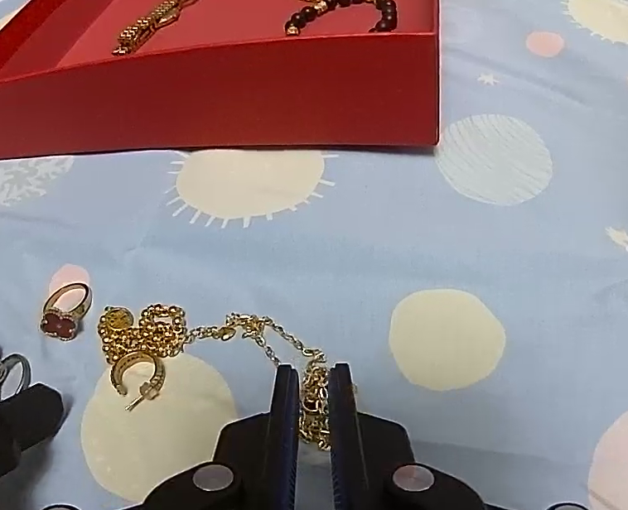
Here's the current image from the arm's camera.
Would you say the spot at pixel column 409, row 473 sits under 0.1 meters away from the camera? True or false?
True
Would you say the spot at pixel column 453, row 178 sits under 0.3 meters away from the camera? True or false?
True
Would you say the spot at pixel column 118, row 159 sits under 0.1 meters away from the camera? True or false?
False
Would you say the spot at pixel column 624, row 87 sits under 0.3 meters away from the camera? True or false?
True
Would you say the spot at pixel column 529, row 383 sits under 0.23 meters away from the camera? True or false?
True
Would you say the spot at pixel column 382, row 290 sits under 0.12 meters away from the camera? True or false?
False
